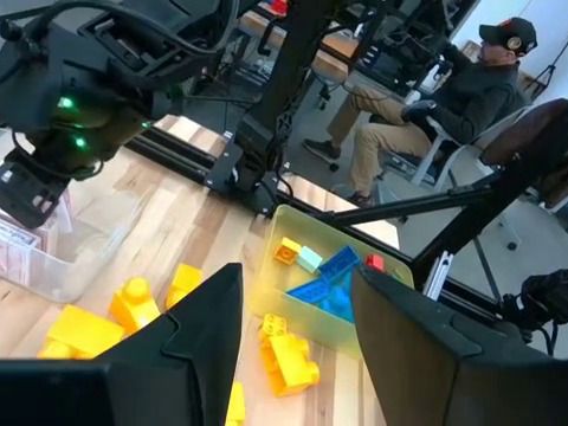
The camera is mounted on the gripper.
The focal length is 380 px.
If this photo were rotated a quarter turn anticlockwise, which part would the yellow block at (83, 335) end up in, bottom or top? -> Bottom.
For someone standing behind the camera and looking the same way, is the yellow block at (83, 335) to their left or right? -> Left.
